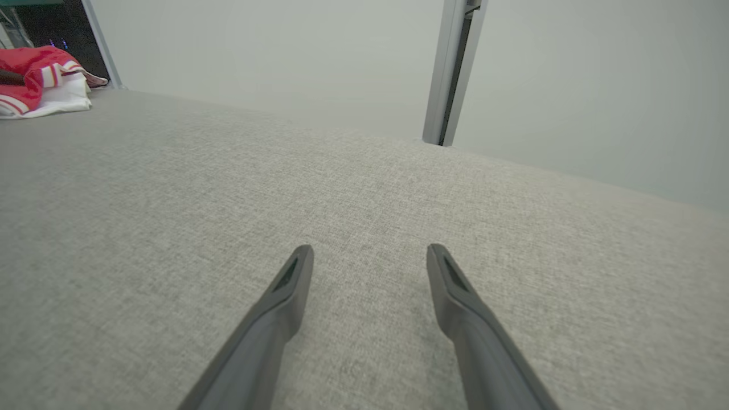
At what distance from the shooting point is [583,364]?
9.4 cm

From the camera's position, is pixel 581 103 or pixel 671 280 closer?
pixel 671 280

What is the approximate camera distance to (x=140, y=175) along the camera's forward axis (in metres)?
0.176

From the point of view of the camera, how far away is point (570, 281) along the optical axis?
123 mm

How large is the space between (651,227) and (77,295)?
29.3cm

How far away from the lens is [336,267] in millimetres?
122

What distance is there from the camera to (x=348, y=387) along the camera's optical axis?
0.280ft

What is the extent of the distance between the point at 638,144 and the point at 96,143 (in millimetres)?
715

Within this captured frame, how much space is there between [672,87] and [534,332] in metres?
0.554

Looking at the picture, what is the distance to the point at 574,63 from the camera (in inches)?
16.92

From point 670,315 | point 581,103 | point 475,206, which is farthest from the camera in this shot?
point 581,103

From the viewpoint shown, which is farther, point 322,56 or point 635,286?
point 322,56

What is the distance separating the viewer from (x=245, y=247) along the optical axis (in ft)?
0.421

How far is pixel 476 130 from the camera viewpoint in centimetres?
55.4

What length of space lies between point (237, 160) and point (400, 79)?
46.3 centimetres

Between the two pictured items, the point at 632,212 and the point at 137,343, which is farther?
the point at 632,212

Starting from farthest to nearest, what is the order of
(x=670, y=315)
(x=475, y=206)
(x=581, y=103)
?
(x=581, y=103)
(x=475, y=206)
(x=670, y=315)

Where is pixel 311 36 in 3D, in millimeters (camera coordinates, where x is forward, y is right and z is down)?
(574, -109, -398)

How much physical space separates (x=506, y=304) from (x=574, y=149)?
53.5cm

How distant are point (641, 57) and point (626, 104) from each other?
0.068m

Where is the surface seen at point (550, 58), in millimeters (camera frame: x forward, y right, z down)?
(440, 299, -274)

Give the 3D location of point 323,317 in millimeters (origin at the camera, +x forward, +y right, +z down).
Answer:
(103, -15, 32)

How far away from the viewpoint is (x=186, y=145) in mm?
214
